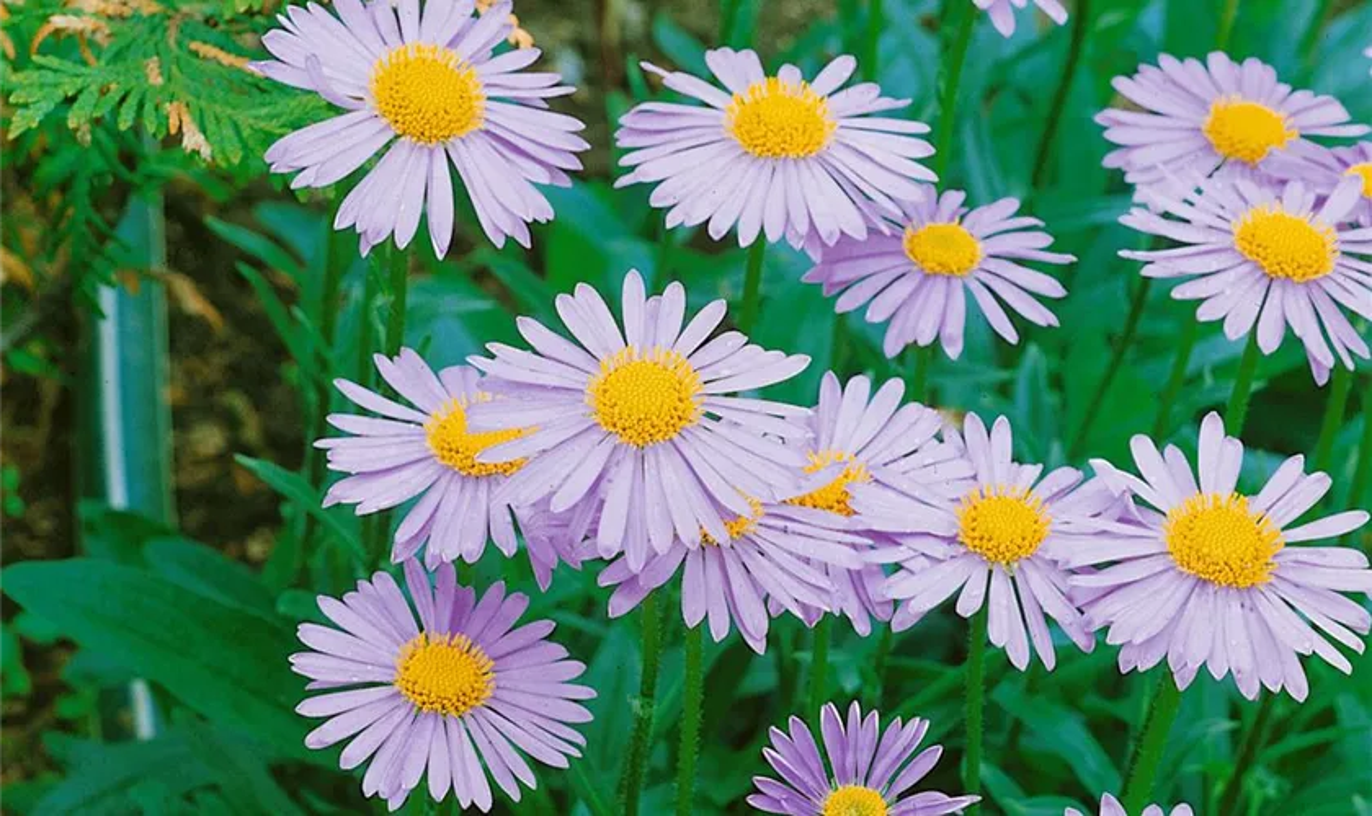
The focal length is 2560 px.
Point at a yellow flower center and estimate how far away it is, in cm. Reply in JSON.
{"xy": [428, 93], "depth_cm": 35.1}
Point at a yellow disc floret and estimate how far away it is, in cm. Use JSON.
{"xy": [779, 119], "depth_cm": 37.5}
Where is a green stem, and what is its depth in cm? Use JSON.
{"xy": [1111, 366], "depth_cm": 46.0}
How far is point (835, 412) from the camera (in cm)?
35.1
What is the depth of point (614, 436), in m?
0.320
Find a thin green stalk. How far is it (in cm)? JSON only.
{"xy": [975, 702], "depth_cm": 35.3}
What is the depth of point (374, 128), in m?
0.351
